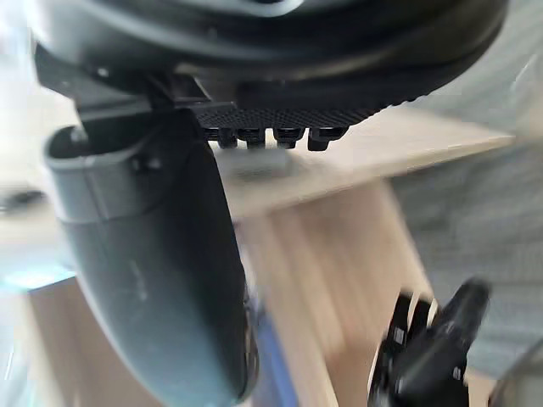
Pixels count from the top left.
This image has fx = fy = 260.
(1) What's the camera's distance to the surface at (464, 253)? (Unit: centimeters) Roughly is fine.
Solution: 67 cm
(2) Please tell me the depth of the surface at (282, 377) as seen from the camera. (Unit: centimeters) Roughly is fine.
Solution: 56 cm
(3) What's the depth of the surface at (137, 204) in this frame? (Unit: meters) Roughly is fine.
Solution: 0.05 m
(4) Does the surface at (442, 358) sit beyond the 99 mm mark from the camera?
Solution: yes
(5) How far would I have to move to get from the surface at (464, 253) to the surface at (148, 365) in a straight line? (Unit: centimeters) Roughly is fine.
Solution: 80 cm
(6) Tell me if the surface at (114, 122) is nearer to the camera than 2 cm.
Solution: no
